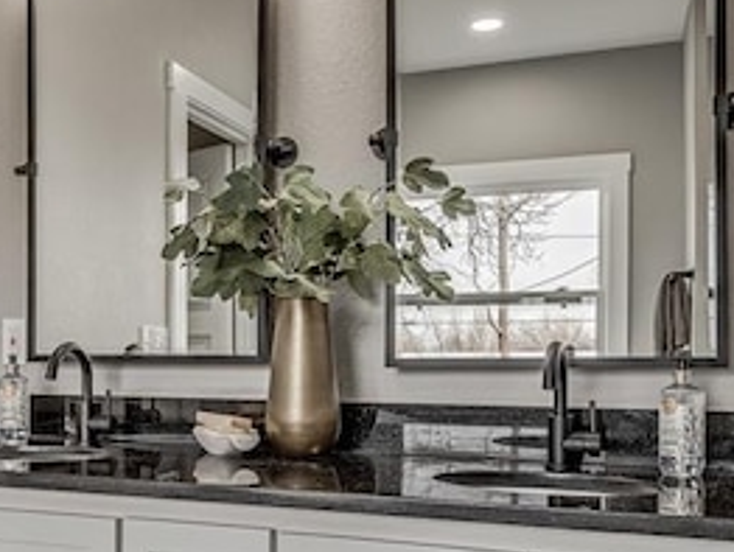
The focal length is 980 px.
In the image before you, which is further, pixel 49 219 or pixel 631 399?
pixel 49 219

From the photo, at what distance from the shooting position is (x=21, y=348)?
91.5 inches

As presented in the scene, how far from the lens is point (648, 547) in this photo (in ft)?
4.03

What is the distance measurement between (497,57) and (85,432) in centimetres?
116

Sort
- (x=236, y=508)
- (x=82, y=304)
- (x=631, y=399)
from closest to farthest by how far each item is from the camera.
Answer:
(x=236, y=508) < (x=631, y=399) < (x=82, y=304)

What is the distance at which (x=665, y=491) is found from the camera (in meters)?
1.46

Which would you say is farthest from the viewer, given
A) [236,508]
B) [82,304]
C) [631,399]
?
[82,304]

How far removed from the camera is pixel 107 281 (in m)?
2.26

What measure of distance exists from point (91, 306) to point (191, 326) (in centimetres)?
28

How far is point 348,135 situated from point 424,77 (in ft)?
0.66

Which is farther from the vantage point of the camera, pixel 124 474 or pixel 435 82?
pixel 435 82

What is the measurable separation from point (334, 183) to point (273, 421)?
1.75 feet

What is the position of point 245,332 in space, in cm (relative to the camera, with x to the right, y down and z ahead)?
(-27, 13, 215)

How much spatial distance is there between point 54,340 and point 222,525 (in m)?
1.05

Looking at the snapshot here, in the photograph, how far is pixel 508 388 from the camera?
1.96m

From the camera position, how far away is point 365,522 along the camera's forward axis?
1.36 metres

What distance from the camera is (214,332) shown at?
2.17 m

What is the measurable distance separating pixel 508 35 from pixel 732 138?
46 cm

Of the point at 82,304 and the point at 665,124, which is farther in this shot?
the point at 82,304

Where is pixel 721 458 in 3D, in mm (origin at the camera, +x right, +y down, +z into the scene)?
(640, 335, 1811)

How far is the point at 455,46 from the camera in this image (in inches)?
79.7

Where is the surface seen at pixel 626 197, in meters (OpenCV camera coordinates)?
(0.48, -0.14, 1.90)

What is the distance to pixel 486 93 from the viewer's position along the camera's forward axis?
78.7 inches
